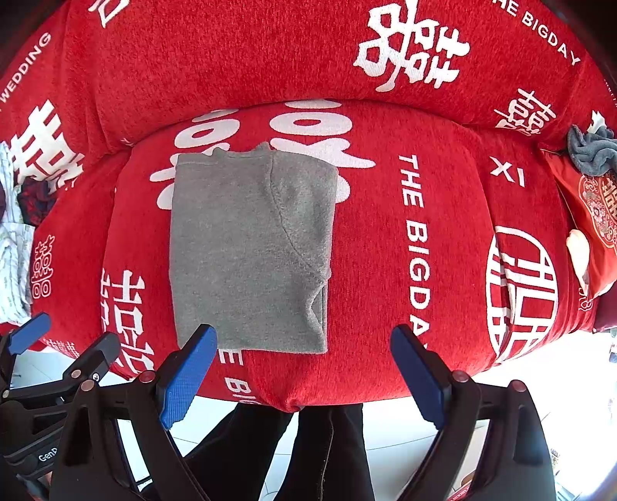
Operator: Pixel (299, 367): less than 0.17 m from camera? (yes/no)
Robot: no
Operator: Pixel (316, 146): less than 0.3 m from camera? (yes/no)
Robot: no
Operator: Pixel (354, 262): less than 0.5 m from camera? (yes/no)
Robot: yes
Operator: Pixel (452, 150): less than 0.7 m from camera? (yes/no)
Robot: yes
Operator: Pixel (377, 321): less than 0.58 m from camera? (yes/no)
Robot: yes
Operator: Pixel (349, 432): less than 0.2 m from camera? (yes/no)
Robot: no
